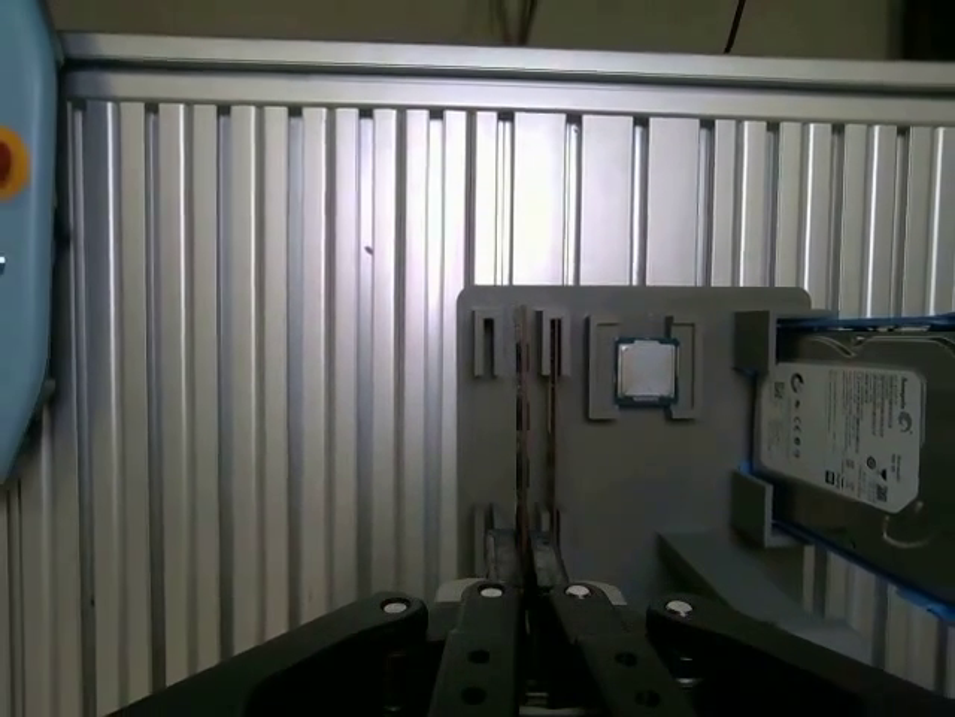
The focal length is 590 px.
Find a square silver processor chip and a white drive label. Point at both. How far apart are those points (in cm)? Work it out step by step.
Square silver processor chip: pixel (645, 359), depth ≈ 32.5 cm
White drive label: pixel (840, 426), depth ≈ 26.5 cm
Difference across the image ≈ 7.9 cm
Depth difference = 32.5 − 26.5 = 6.0 cm
Total distance = √(difference across the image² + depth difference²) = √(7.9² + 6.0²) = 9.9 cm
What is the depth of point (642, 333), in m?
0.333
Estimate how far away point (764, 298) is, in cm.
34.0
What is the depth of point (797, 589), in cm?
35.1
